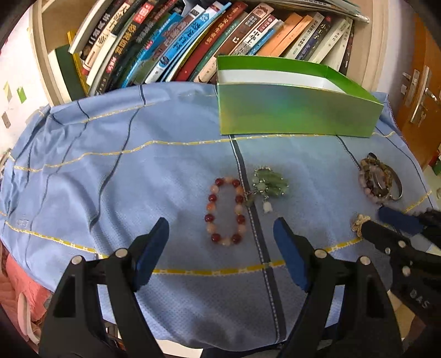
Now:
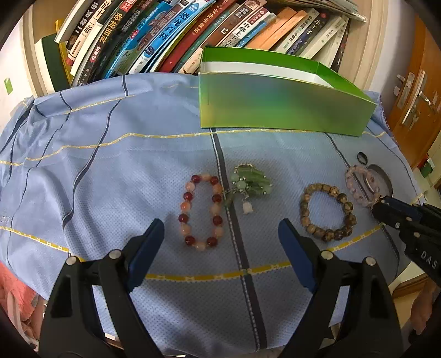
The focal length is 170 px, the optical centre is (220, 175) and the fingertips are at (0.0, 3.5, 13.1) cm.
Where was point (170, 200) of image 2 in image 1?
[196, 202]
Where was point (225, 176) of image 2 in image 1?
[246, 179]
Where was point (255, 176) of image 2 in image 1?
[273, 178]
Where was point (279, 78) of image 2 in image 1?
[291, 87]
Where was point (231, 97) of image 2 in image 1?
[248, 107]
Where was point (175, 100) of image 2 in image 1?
[193, 108]
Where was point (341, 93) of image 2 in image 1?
[350, 96]
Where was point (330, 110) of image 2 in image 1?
[340, 114]
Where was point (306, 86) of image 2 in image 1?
[316, 92]
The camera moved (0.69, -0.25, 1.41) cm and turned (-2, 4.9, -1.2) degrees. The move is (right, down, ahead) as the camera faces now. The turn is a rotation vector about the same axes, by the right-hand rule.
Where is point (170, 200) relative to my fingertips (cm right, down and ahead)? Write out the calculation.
Match in image 1: (196, 202)
Lens distortion: too large to triangulate
Depth ~ 14.1 cm
Right of the camera ~ -4.3 cm
Down from the camera ~ 2.2 cm
Offset = (right, down, depth) - fingertips = (-4.3, 2.2, 14.1) - (0.0, 3.5, 13.1) = (-4.3, -1.3, 1.0) cm
Between the fingers? maybe
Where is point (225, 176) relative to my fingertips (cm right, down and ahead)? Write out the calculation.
Match in image 1: (246, 179)
Lens distortion: small
Without the rotation = (246, 179) rotated by (2, -4.9, 1.2) degrees = (231, 173)
Parallax in x = 231 - 225 = 6 px, too small to triangulate
Depth ~ 16.0 cm
Right of the camera = (x - centre x) * depth / focal length = (225 - 220) * 16.0 / 170 = 0.5 cm
Down from the camera = (y - centre y) * depth / focal length = (176 - 175) * 16.0 / 170 = 0.1 cm
Offset = (right, down, depth) - fingertips = (0.5, 0.1, 16.0) - (0.0, 3.5, 13.1) = (0.5, -3.4, 2.9) cm
Between the fingers? no
